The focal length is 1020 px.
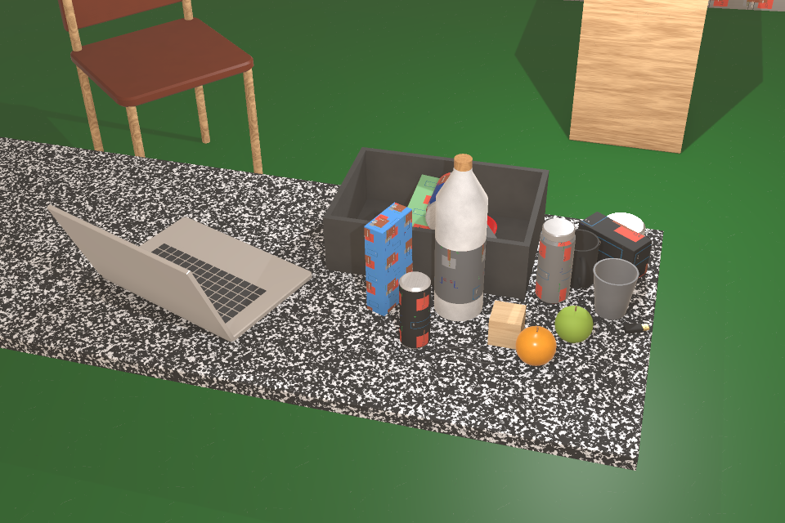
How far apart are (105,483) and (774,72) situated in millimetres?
2957

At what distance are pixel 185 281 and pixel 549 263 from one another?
62.8 centimetres

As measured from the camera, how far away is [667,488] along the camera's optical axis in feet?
7.60

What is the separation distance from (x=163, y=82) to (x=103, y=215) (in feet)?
3.14

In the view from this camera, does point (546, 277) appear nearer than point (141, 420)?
Yes

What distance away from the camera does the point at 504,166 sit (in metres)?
2.00

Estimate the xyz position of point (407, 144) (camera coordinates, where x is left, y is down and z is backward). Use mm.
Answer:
(-53, -410, -3553)

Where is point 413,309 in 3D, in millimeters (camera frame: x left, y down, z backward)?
(-35, 80, -1696)

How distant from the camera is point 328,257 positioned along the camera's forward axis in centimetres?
191.6

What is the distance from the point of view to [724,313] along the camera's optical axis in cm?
280.4

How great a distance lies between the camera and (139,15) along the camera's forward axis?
4.46 m

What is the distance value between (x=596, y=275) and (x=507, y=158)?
1.74m

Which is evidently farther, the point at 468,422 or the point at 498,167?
the point at 498,167

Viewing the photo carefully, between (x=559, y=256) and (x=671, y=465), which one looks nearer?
(x=559, y=256)

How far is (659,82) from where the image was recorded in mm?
3343

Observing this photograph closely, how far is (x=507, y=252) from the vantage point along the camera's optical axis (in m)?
1.80

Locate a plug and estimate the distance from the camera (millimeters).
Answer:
(635,328), 1776 millimeters

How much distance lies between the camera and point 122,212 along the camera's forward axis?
2099mm

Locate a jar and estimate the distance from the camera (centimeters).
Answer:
[555,261], 178.2 centimeters
